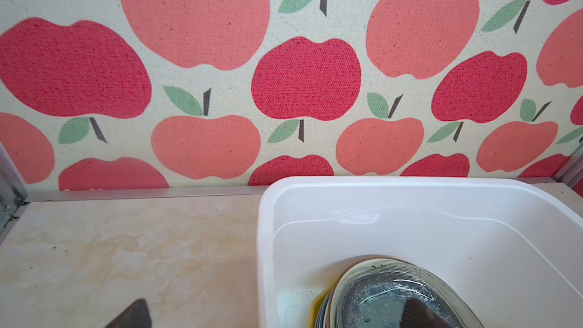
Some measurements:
<question>Are my finger tips less than 0.81 meters off from the plastic bin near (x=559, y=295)?</question>
<answer>yes</answer>
